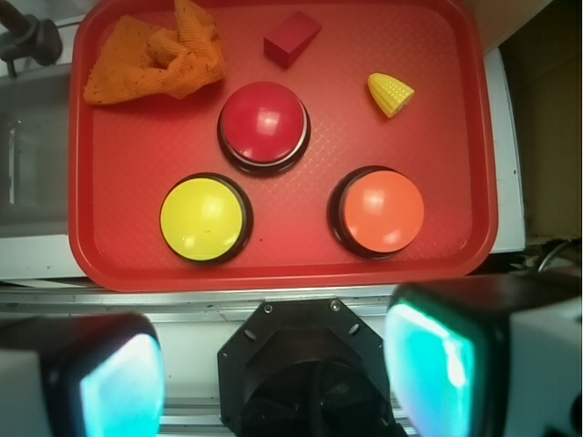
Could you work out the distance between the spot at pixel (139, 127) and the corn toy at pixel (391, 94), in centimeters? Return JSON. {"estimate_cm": 24}
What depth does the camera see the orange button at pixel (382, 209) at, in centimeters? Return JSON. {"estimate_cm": 25}
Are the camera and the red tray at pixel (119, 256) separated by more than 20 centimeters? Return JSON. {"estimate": true}
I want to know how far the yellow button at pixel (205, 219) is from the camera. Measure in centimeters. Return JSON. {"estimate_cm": 25}
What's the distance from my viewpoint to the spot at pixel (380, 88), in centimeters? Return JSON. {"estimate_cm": 27}
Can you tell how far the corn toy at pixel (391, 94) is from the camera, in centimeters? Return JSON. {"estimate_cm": 26}
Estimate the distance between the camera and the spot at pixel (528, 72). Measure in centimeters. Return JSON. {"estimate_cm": 29}
